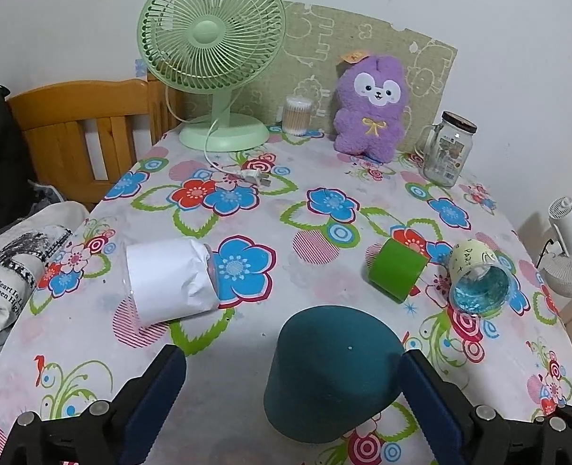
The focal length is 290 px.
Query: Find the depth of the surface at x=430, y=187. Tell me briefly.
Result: About 0.512m from the camera.
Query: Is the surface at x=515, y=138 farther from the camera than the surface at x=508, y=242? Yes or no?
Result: Yes.
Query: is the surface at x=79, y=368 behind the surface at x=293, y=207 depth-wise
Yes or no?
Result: No.
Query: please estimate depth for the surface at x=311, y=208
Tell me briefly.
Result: Maybe 0.392m.
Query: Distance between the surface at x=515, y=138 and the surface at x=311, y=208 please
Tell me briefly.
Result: It's about 0.630m.
